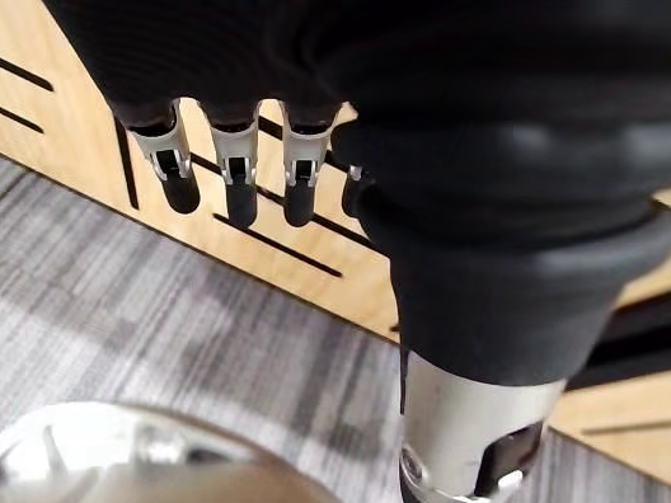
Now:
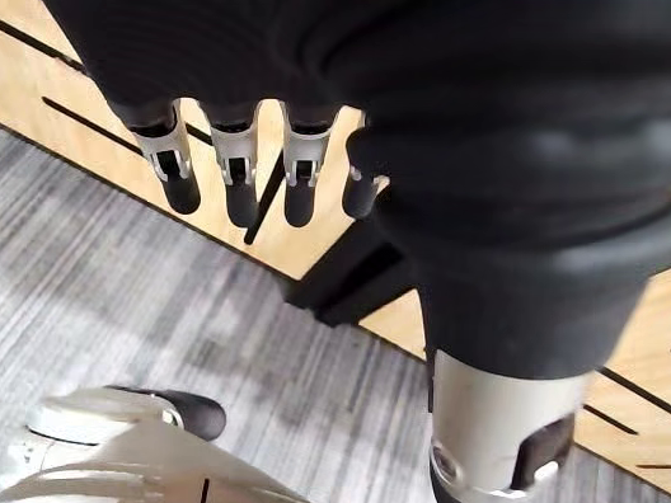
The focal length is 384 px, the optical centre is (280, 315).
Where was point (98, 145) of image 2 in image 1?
[254, 248]
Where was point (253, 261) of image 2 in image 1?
[377, 335]
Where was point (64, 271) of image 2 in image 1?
[206, 363]
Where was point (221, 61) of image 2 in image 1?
on the gripper
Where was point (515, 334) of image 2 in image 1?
on the gripper
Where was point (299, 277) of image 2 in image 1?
hidden
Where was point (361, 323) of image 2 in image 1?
hidden
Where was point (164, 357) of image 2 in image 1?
[308, 447]
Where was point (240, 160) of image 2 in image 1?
on the gripper
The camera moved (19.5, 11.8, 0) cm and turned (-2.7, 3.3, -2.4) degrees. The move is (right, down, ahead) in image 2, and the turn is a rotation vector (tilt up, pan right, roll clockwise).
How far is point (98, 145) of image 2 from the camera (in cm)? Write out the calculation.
Match in image 1: (254, 248)
Lens distortion: small
Corrected for the turn = (254, 248) rotated by (2.7, -3.3, 2.4) degrees = (235, 227)
Parallax in x = 235 − 98 = 137 px
Pixels from centre = 235 − 280 = -45 px
Depth = (focal length × move right − pixels from centre × move ahead) / parallax = (384 × 19.5 − (-45) × 0) / 137 = (7488 − 0) / 137 = 7488 / 137 = 54.7 cm
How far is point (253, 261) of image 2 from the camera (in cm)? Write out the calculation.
Match in image 1: (377, 335)
Lens distortion: small
Corrected for the turn = (377, 335) rotated by (2.7, -3.3, 2.4) degrees = (353, 320)
Parallax in x = 353 − 253 = 100 px
Pixels from centre = 353 − 280 = 73 px
Depth = (focal length × move right − pixels from centre × move ahead) / parallax = (384 × 19.5 − 73 × 0) / 100 = (7488 − 0) / 100 = 7488 / 100 = 74.9 cm
